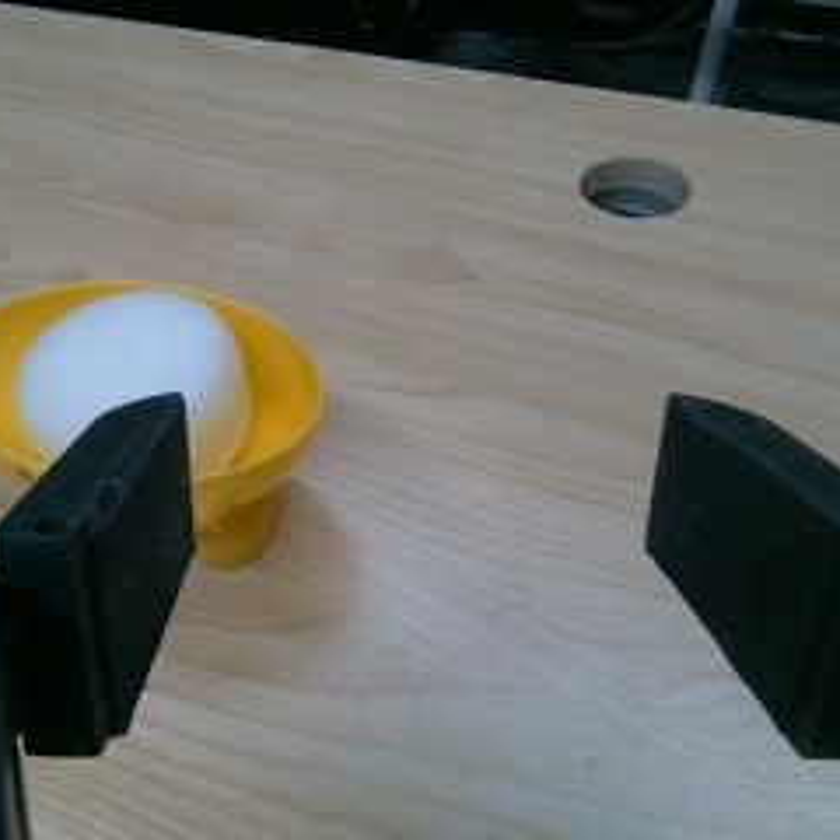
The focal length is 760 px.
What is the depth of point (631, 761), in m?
0.194
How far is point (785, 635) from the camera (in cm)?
7.6
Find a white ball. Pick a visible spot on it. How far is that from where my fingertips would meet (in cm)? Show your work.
Where the fingertips would meet: pixel (419, 463), depth ≈ 11.2 cm
White ball: pixel (141, 344), depth ≈ 21.4 cm
Forward = object depth - fingertip depth = 21.4 - 11.2 = 10.2 cm
Right of the fingertips ≈ -7.0 cm
Down from the fingertips ≈ -2.8 cm
Distance = sqrt(forward^2 + right^2 + down^2) = sqrt(10.2^2 + (-7.0)^2 + (-2.8)^2) = 12.7 cm
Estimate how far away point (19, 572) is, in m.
0.068
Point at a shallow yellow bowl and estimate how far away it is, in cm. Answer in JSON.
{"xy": [239, 491], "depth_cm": 20.4}
